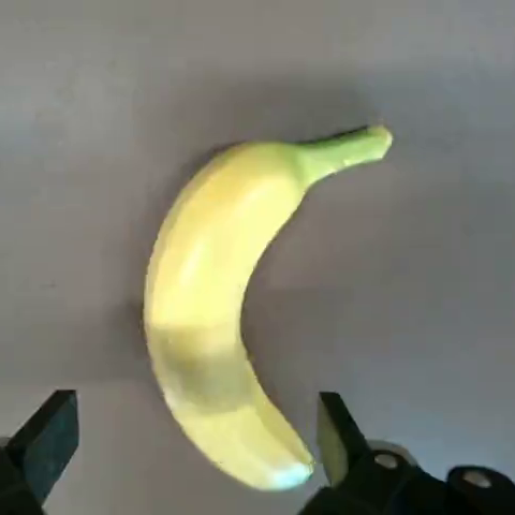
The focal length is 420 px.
Q1. Say whether the arm needs to shift left or right to align with the banana at (235, 204).
A1. right

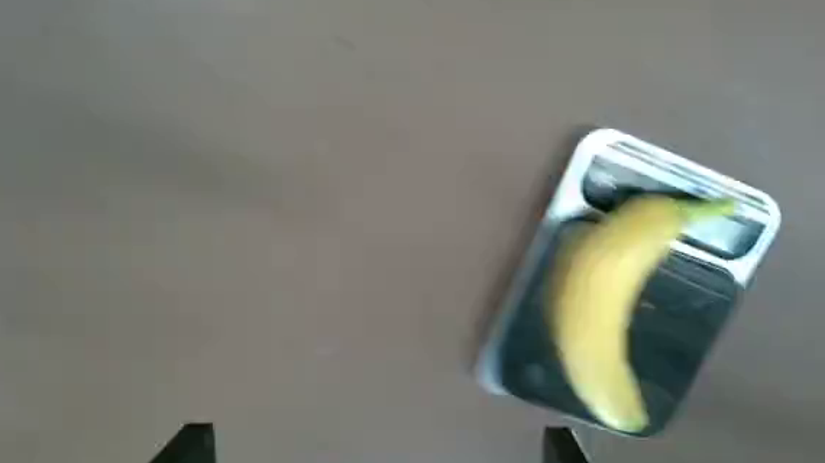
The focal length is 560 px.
Q2. Say whether the arm needs to shift left or right to align with the banana at (601, 274).
A2. right

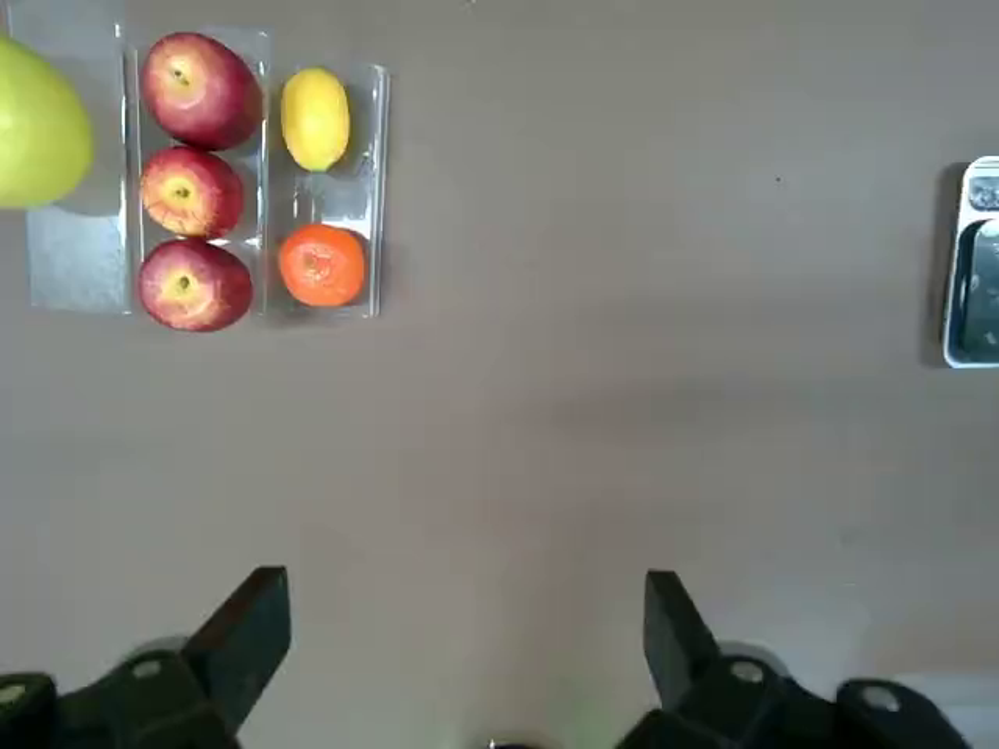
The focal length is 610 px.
Q3. Say whether the arm needs to shift left or right to align with the large yellow-green fruit at (47, 133).
A3. left

